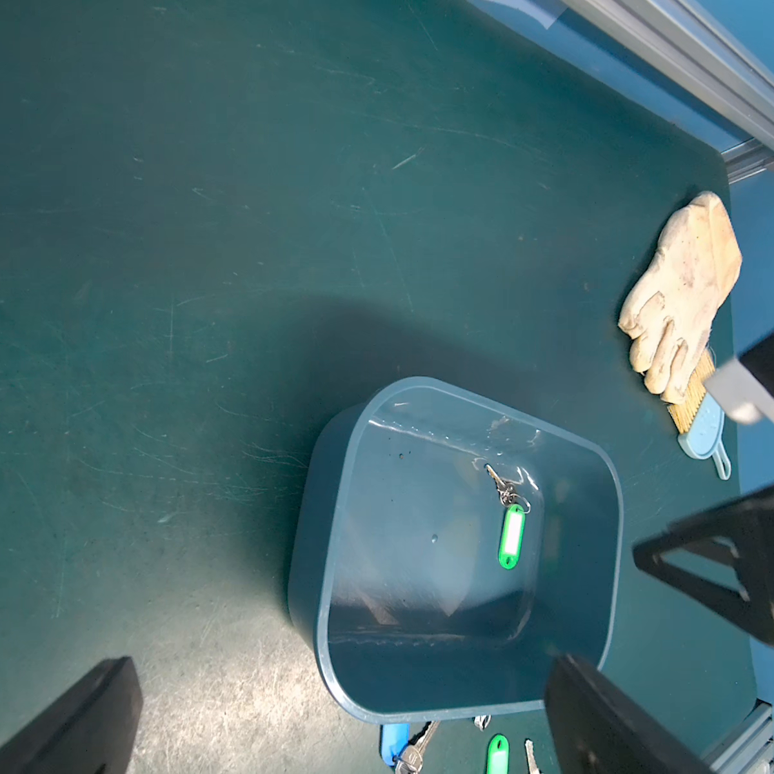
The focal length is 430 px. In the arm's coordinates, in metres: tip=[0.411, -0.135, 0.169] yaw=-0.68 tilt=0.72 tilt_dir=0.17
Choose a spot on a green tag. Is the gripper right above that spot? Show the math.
Green tag: at (515, 517)
Spot straight below the gripper: (195, 523)
Gap right in the image ≈ 0.247 m
Gap up in the image ≈ -0.020 m
Image right, in the arm's axes = (cos(yaw), sin(yaw)) = (cos(-0.68), sin(-0.68)) = (0.778, -0.629)
Image up, in the arm's axes = (-sin(yaw), cos(yaw)) = (0.629, 0.778)
Move = gap right × image right + gap up × image up = 0.247 × (0.778, -0.629) + (-0.020) × (0.629, 0.778) = (0.180, -0.171) m
New position = tip + move = (0.411, -0.135) + (0.180, -0.171) = (0.591, -0.306) m
Length of the move = √(0.180² + (-0.171)²) = 0.248 m
Lined up (within 0.02 m)? 0.248 ≥ 0.02, so no
